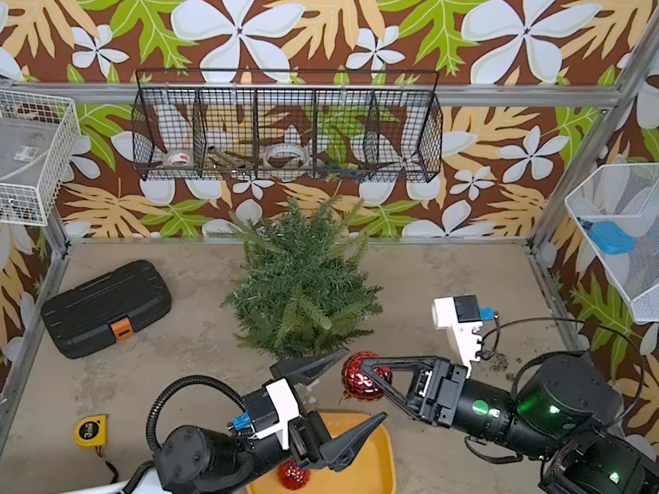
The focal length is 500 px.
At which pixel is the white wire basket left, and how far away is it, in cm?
(1, 157), 87.2 cm
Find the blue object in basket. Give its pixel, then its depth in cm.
(613, 238), 87.0 cm
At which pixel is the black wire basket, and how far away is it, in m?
(199, 123), 0.981 m
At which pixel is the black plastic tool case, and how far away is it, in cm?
(92, 314), 102.4 cm
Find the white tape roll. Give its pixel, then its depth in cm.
(286, 152), 100.5 cm
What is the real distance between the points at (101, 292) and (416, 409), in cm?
75.3
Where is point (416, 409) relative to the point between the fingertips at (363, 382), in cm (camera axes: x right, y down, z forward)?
4.5, 1.8, -4.5
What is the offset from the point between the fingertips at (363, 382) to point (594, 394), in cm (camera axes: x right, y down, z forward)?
18.2, -0.9, -10.4
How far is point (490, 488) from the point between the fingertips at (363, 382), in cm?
49.0
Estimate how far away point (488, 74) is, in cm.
93.7
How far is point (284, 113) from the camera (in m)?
0.968
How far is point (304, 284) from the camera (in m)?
0.782
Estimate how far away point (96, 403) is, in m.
0.964
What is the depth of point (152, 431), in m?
0.509
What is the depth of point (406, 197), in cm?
117.2
